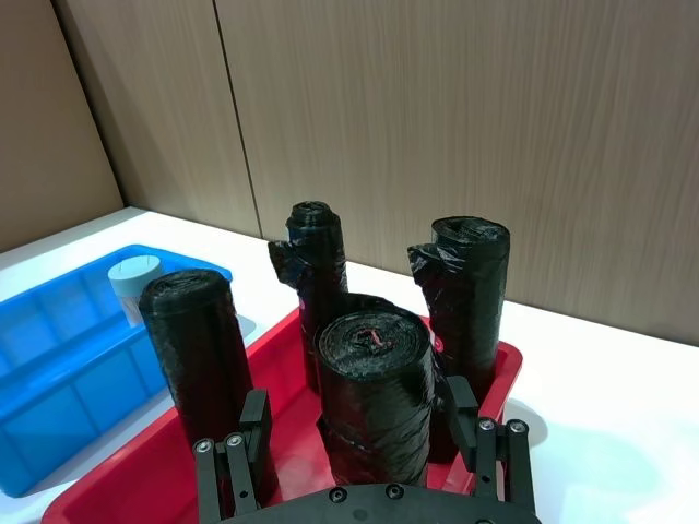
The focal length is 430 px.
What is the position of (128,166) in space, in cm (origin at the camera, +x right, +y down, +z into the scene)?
(-41.8, -18.3, 81.5)

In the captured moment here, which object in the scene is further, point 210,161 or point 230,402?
point 210,161

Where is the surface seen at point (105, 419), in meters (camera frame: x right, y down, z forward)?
(-0.197, 0.128, 0.346)

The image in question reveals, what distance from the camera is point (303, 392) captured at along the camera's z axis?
1.197ft

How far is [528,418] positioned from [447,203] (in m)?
0.229

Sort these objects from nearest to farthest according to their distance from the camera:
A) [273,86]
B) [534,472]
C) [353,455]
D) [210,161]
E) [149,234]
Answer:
[353,455] < [534,472] < [273,86] < [210,161] < [149,234]

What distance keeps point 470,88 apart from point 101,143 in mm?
716

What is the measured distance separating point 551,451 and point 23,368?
48.6 centimetres

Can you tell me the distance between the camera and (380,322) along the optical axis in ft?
0.586

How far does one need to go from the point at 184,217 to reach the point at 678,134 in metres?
0.715

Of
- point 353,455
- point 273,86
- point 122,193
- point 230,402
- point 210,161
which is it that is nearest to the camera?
point 353,455

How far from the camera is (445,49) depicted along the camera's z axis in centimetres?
39.3

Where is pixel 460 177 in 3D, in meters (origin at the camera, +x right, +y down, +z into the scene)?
(0.115, -0.087, 0.440)

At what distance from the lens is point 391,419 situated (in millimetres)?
159

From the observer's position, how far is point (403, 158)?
1.540ft

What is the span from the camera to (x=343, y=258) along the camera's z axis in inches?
12.27

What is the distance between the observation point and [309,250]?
11.77 inches

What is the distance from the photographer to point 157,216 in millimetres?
811

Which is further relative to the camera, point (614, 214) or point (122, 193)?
point (122, 193)

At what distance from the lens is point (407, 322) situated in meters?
0.177

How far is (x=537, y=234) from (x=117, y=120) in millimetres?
728

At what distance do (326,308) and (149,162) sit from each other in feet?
1.976

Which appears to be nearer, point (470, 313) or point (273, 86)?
point (470, 313)
